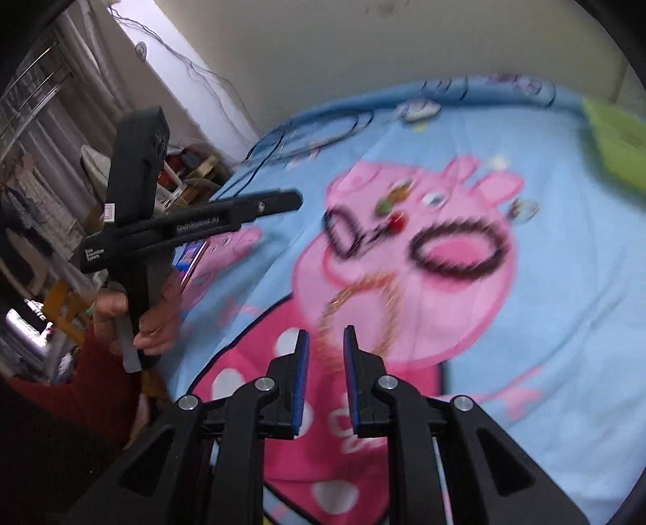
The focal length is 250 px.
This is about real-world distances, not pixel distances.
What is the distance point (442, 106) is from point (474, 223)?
0.298m

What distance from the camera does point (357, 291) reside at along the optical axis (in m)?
0.180

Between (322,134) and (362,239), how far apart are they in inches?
13.60

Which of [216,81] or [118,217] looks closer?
[118,217]

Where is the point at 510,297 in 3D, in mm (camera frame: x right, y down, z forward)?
(113, 13, 119)

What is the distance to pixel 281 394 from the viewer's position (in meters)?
0.076

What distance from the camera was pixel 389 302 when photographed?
0.162 metres

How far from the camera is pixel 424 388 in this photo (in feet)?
0.386

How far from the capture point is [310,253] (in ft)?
0.757

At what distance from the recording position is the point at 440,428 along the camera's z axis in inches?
2.46

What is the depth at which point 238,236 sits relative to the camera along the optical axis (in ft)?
1.076

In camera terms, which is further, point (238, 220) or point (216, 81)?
point (216, 81)

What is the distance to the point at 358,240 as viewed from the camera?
0.694ft

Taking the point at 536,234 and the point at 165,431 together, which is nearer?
the point at 165,431

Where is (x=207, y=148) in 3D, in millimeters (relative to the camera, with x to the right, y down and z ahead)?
(-358, -391, 629)

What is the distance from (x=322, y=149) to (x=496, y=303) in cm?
36.9

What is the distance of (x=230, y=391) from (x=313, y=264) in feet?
0.431
